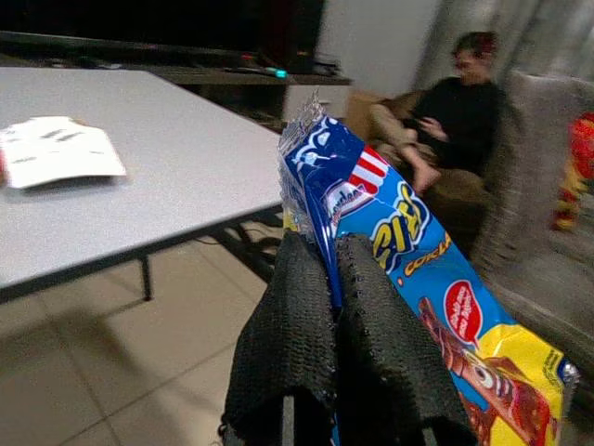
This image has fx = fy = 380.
The segment joining the bag @ (390, 223) and pixel (453, 371) has a length of 5.4 cm.
The segment joining pixel (531, 190) and pixel (552, 334) has a length of 38.0 cm.
The segment joining pixel (307, 278) and pixel (307, 249) has a length of 1.5 cm.
The segment joining pixel (374, 170) and pixel (295, 295) has a length of 6.9 cm.
The camera sees the bag @ (390, 223) at a depth of 12.3 cm.
The z-distance from the camera to pixel (552, 334) is 87.0 cm.
The picture puts pixel (307, 249) at a depth of 8.6 cm.
